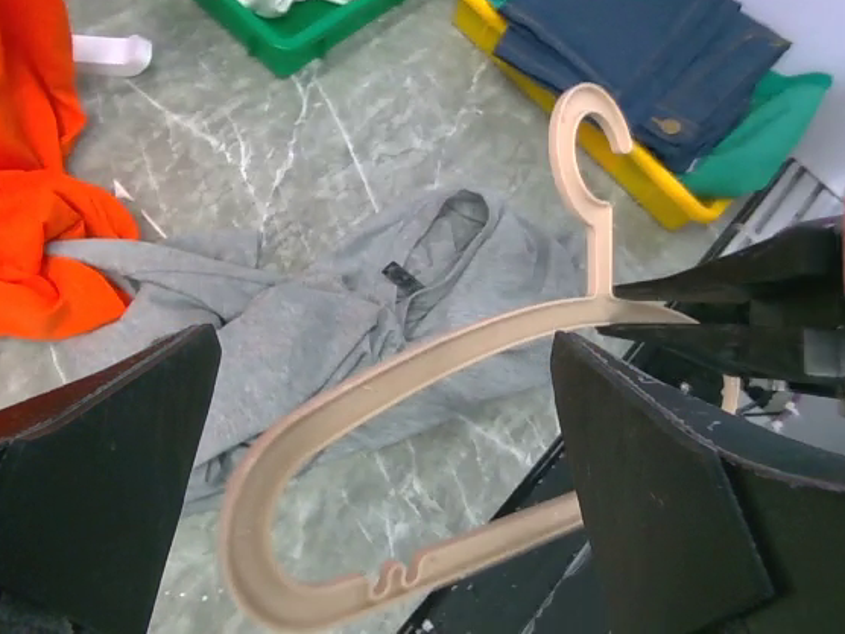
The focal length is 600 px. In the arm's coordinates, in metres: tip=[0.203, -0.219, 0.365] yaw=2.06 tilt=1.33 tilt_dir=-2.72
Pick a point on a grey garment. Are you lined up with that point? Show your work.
Grey garment: at (295, 333)
Going straight down, the gripper lands at: (338, 405)
Offset right in the image ≈ -0.007 m
Offset up in the image ≈ 0.092 m
Image right, in the arm's axes = (cos(yaw), sin(yaw)) = (cos(2.06), sin(2.06)) = (-0.470, 0.883)
Image up, in the arm's axes = (-sin(yaw), cos(yaw)) = (-0.883, -0.470)
Move = offset right × image right + offset up × image up = -0.007 × (-0.470, 0.883) + 0.092 × (-0.883, -0.470) = (-0.078, -0.049) m
Goal = tip + move = (0.203, -0.219) + (-0.078, -0.049) = (0.125, -0.268) m
Length of the move = √((-0.078)² + (-0.049)²) = 0.092 m
Lined up (within 0.02 m)? 0.092 ≥ 0.02, so no
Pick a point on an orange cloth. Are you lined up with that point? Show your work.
Orange cloth: at (2, 108)
Going straight down, the gripper lands at: (338, 405)
Offset right in the image ≈ -0.235 m
Offset up in the image ≈ 0.243 m
Image right, in the arm's axes = (cos(yaw), sin(yaw)) = (cos(2.06), sin(2.06)) = (-0.470, 0.883)
Image up, in the arm's axes = (-sin(yaw), cos(yaw)) = (-0.883, -0.470)
Move = offset right × image right + offset up × image up = -0.235 × (-0.470, 0.883) + 0.243 × (-0.883, -0.470) = (-0.104, -0.322) m
Goal = tip + move = (0.203, -0.219) + (-0.104, -0.322) = (0.099, -0.541) m
Length of the move = √((-0.104)² + (-0.322)²) = 0.338 m
Lined up (within 0.02 m)? 0.338 ≥ 0.02, so no
